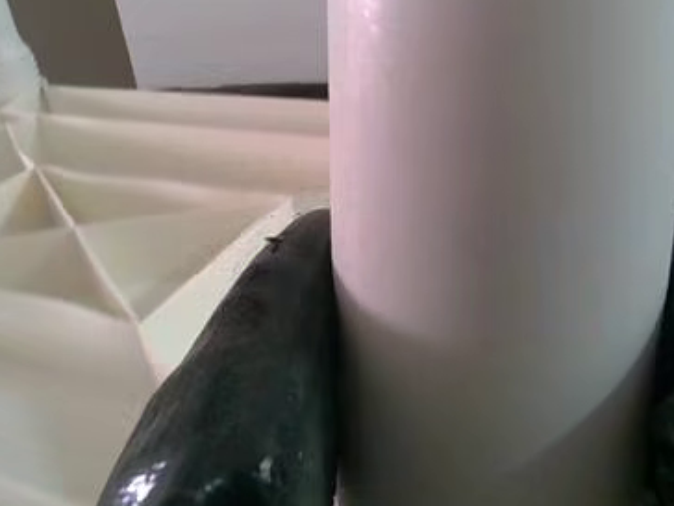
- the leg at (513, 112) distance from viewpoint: 0.06 m
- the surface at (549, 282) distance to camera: 0.06 m
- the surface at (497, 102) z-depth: 0.06 m
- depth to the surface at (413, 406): 0.07 m
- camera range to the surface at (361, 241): 0.07 m
